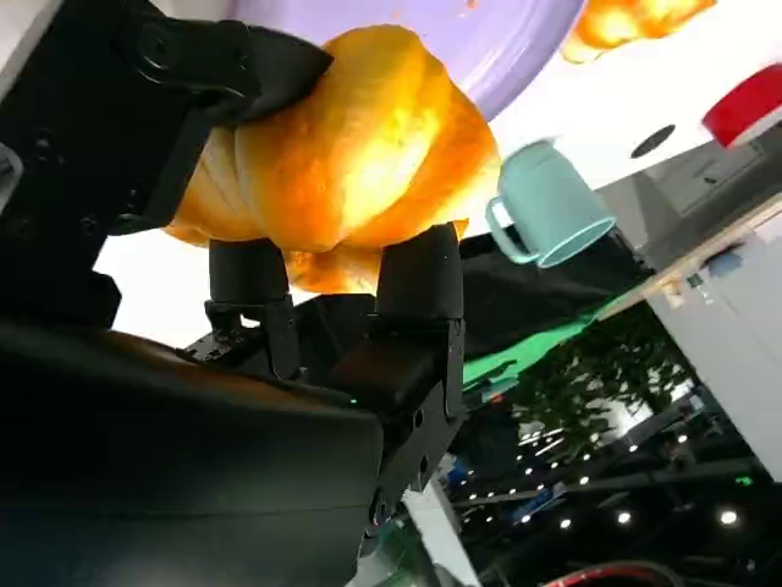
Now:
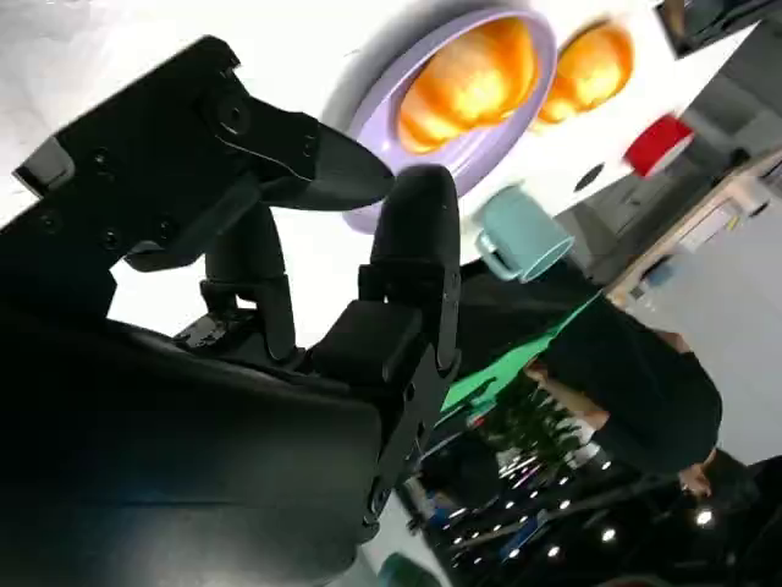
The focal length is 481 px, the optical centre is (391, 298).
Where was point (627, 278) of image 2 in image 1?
[685, 264]
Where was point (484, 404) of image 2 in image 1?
[504, 381]
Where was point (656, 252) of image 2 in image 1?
[724, 239]
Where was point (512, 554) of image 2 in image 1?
[524, 519]
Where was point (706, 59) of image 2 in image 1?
out of view
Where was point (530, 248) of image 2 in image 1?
[554, 227]
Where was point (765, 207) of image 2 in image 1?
out of view
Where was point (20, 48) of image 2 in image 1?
out of view
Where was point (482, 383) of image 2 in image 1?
[499, 364]
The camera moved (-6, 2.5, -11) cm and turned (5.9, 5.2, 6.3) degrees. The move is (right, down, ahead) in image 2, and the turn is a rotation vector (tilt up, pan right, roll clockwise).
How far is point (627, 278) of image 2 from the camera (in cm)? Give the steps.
Same point in image 1: (685, 264)
Lens distortion: small
Corrected for the turn = (685, 264) rotated by (-5.9, -5.2, -6.3) degrees = (624, 286)
Parallax in y = 286 - 278 = 8 px, too small to triangulate
Estimated depth ≈ 197.8 cm
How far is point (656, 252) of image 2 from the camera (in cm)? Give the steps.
Same point in image 1: (724, 239)
Lens distortion: small
Corrected for the turn = (724, 239) rotated by (-5.9, -5.2, -6.3) degrees = (655, 259)
Parallax in y = 259 - 252 = 7 px, too small to triangulate
Estimated depth ≈ 190.0 cm
